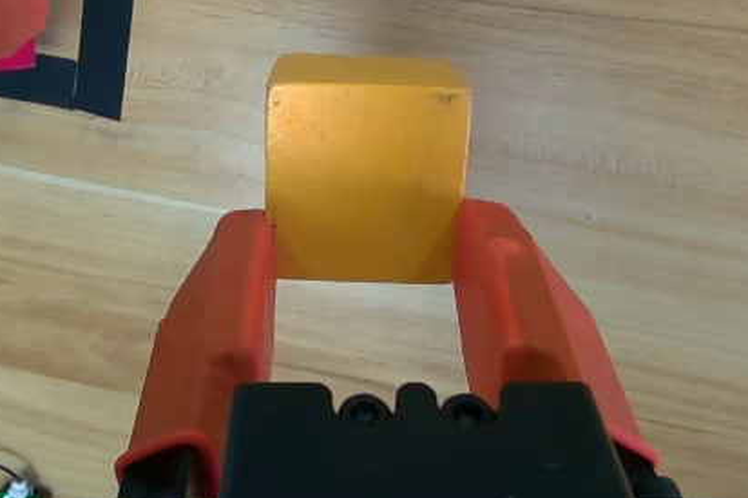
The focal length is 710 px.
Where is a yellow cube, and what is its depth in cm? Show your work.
Pixel: (364, 129)
Endpoints: (362, 279), (371, 56)
Size in pixels = sqrt((371 - 362)^2 + (279 - 56)^2) = 223 px
Physical size ≈ 4.8 cm
Depth = focal length * physical size / size in pixels = 710 * 4.8 / 223 = 15.3 cm
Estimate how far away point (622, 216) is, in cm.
26.8
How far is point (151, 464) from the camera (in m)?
0.09
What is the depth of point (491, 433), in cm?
7.7
